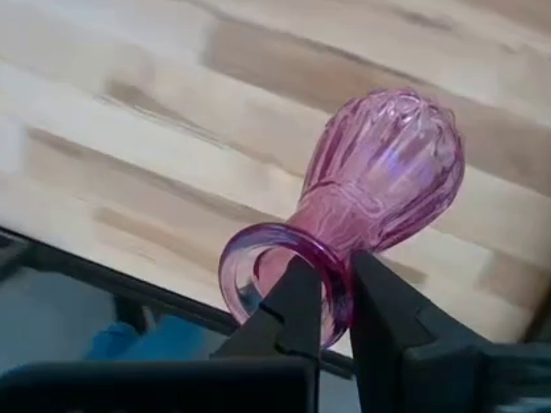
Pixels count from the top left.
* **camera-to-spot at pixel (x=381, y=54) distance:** 29.2 centimeters.
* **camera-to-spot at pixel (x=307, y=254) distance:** 10.1 centimeters.
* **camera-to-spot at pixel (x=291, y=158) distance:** 32.3 centimeters.
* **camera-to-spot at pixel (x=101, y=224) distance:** 36.4 centimeters.
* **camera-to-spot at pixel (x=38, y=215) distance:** 37.0 centimeters.
